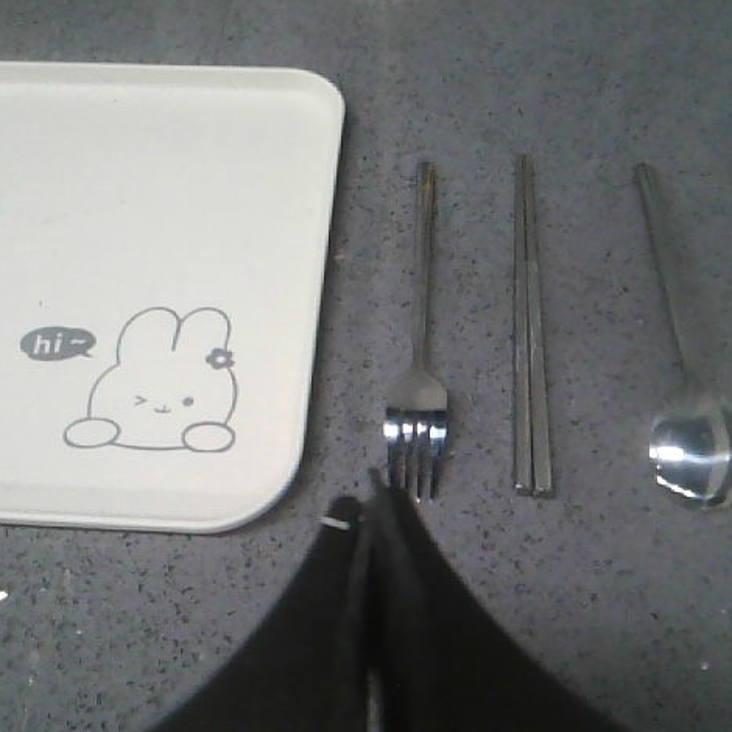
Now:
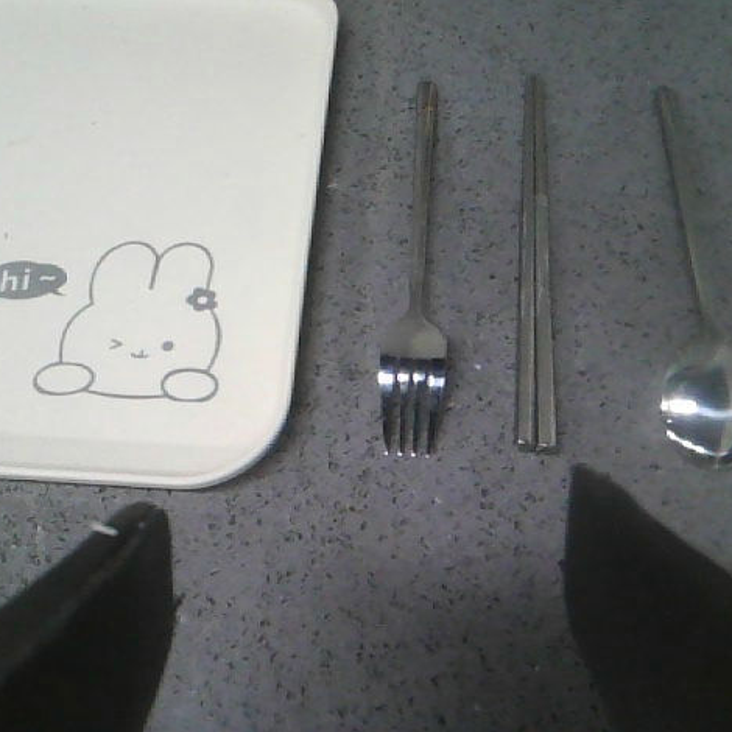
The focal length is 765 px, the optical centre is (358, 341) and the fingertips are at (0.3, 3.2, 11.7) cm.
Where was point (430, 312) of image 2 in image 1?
[432, 368]
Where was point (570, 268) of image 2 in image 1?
[561, 327]
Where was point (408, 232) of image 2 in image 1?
[410, 296]
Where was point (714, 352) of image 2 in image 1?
[698, 403]
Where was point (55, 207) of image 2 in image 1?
[85, 278]
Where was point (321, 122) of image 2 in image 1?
[329, 199]
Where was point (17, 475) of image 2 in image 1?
[47, 522]
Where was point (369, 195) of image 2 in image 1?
[374, 263]
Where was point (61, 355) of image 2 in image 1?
[89, 411]
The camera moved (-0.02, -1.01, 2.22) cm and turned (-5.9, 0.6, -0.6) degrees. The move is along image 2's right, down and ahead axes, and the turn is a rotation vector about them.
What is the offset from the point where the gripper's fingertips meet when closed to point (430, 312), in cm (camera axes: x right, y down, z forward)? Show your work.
In image 1: (432, 368)
Lens distortion: small
Corrected for the turn = (432, 368) rotated by (5.9, -0.6, 0.6) degrees = (424, 290)
Disparity in y = 290 - 312 = -22 px
Pixels from centre = 290 - 341 = -51 px
Depth = (focal length * move down - pixels from centre * move ahead) / disparity = (765 * (-1.01) - (-51) * 2.22) / (-22) = (-772.65 - (-113.22)) / (-22) = -659.43 / (-22) = 30.0 cm
Right of the camera = (x - centre x) * depth / focal length = (430 - 358) * 30.0 / 765 = 2.8 cm
Down from the camera = (y - centre y) * depth / focal length = (312 - 341) * 30.0 / 765 = -1.1 cm
From the fingertips = (right, down, depth) - fingertips = (2.8, -1.1, 30.0) - (0.3, 3.2, 11.7) = (2.5, -4.3, 18.3) cm
Between the fingers? no
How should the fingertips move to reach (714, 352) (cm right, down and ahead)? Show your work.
In image 1: (698, 403)
Lens distortion: small
Corrected for the turn = (698, 403) rotated by (5.9, -0.6, 0.6) degrees = (687, 327)
Disparity in x = 687 - 714 = -27 px
Pixels from centre = 687 - 358 = 329 px
Depth = (focal length * move right - pixels from centre * move ahead) / disparity = (765 * (-0.02) - 329 * 2.22) / (-27) = (-15.3 - 730.38) / (-27) = -745.68 / (-27) = 27.6 cm
Right of the camera = (x - centre x) * depth / focal length = (714 - 358) * 27.6 / 765 = 12.8 cm
Down from the camera = (y - centre y) * depth / focal length = (352 - 341) * 27.6 / 765 = 0.4 cm
From the fingertips = (right, down, depth) - fingertips = (12.8, 0.4, 27.6) - (0.3, 3.2, 11.7) = (12.5, -2.8, 15.9) cm
Between the fingers? no
